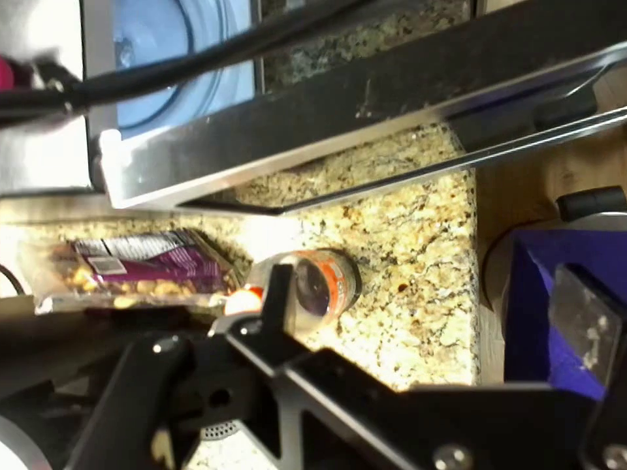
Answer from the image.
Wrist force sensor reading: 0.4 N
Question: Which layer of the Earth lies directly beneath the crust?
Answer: The mantle

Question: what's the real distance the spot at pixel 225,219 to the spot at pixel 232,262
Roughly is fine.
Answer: Approx. 5 centimetres

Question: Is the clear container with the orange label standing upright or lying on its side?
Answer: Lying on its side

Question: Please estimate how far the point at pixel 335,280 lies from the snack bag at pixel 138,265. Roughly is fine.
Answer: Approx. 19 centimetres

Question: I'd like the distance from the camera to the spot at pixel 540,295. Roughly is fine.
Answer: Approx. 52 centimetres

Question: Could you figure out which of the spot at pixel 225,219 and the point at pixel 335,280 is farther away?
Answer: The spot at pixel 225,219

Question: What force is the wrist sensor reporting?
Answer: The wrist sensor is reporting a force of 0.4 N.

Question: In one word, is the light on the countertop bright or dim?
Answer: Bright

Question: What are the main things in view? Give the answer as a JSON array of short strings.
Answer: ["speckled stone countertop", "purple and clear bag of nuts", "clear container with an orange label", "metal frame", "black cable", "light blue plastic object", "dark blue object", "black gripper"]

